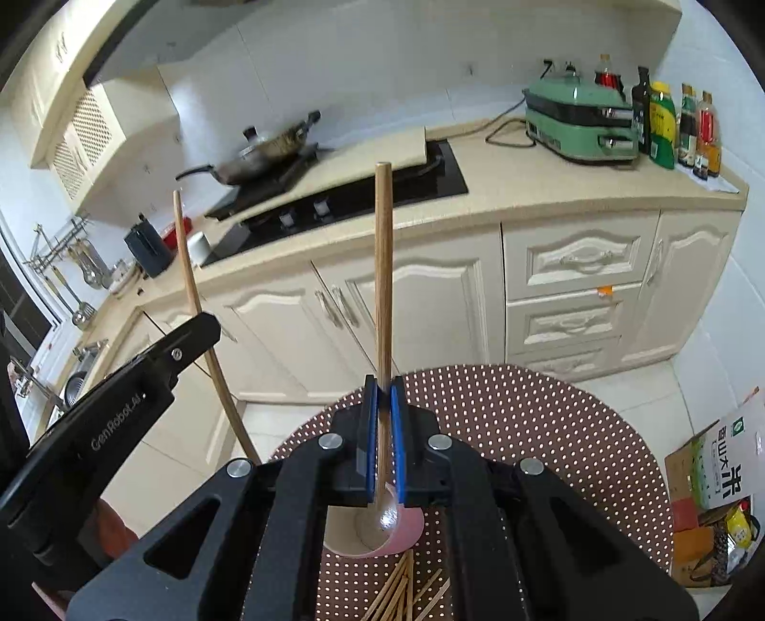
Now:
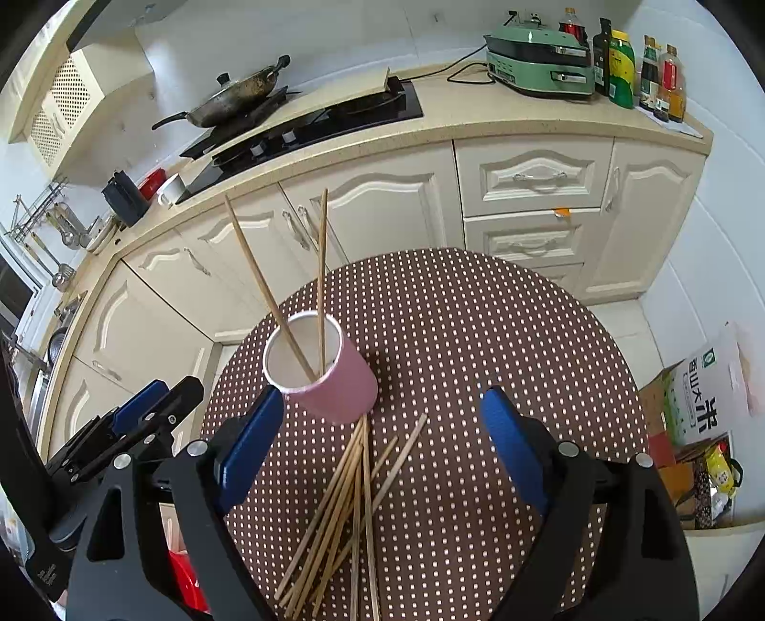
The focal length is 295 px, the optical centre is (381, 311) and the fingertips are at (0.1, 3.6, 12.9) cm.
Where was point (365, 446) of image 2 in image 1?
[409, 577]
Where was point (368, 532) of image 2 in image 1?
out of view
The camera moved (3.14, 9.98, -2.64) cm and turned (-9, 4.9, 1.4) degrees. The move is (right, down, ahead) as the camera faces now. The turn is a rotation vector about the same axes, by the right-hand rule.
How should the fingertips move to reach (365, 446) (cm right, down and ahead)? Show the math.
Match in image 1: (409, 577)
Lens distortion: too large to triangulate
Depth ≈ 27.4 cm
Right of the camera ≈ -1.7 cm
Down from the camera ≈ 13.6 cm
Offset = (right, down, depth) - fingertips = (-1.7, 13.6, 27.4) - (0.1, 3.6, 12.9) = (-1.8, 10.0, 14.5) cm
Between the fingers? no
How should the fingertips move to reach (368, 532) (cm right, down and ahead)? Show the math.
Match in image 1: out of view, so can't triangulate
Depth ≈ 22.6 cm
Right of the camera ≈ -1.3 cm
Down from the camera ≈ 21.3 cm
Offset = (right, down, depth) - fingertips = (-1.3, 21.3, 22.6) - (0.1, 3.6, 12.9) = (-1.4, 17.7, 9.7) cm
Between the fingers? no
